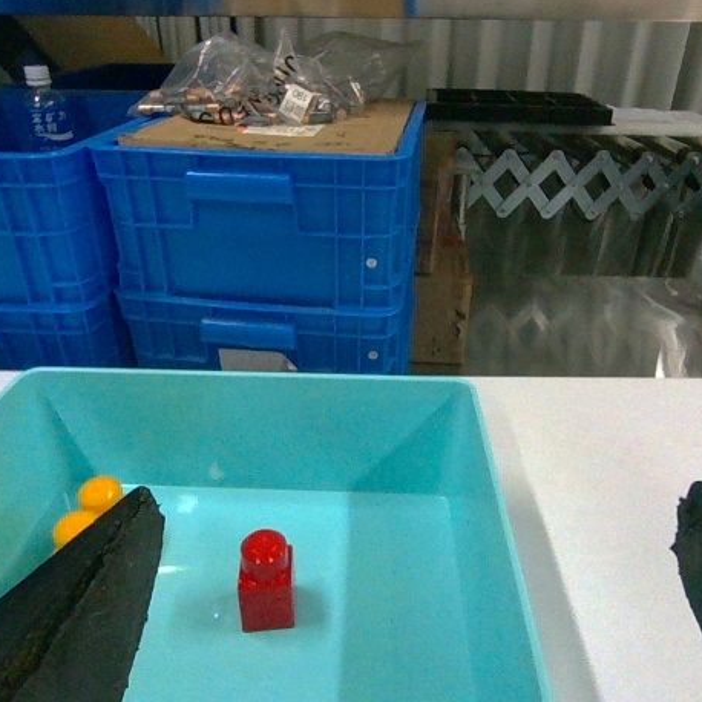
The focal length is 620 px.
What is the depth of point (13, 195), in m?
0.589
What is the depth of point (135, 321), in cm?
69.0
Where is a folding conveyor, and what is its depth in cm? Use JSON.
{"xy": [577, 181], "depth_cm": 147.3}
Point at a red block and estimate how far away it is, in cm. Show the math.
Pixel: (265, 584)
Edge pixels: (237, 581), (291, 579)
Size in pixels = sqrt((291 - 237)^2 + (581 - 579)^2) = 54 px
Actual size: about 3.0 cm
Depth = focal length * actual size / size in pixels = 620 * 3.0 / 54 = 34.4 cm
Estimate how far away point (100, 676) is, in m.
0.081
